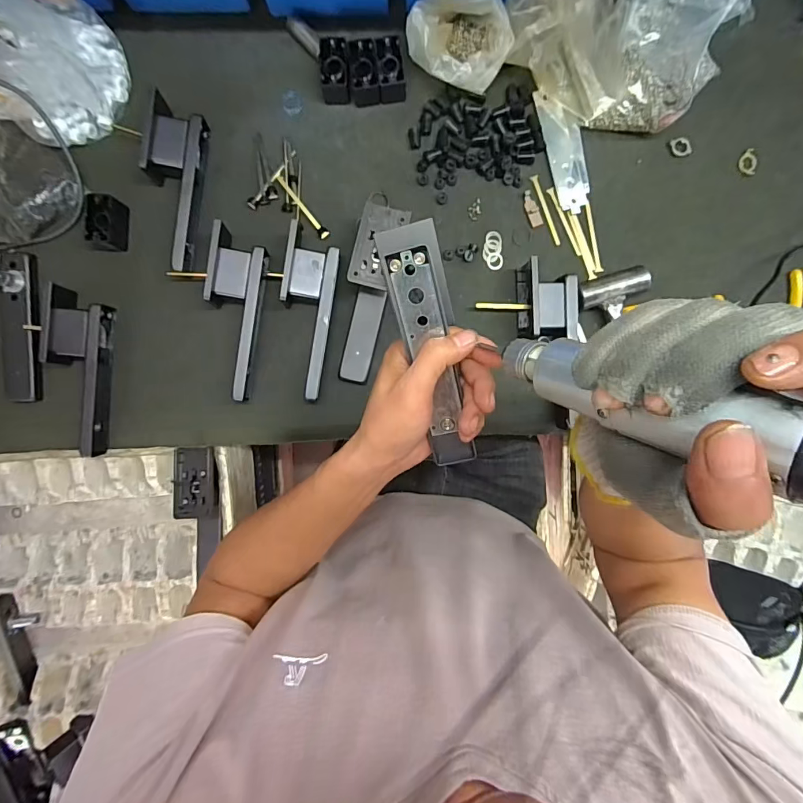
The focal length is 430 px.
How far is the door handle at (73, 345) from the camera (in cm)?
47.9
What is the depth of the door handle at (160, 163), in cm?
47.1
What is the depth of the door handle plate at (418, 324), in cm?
34.1
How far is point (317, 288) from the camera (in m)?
0.455
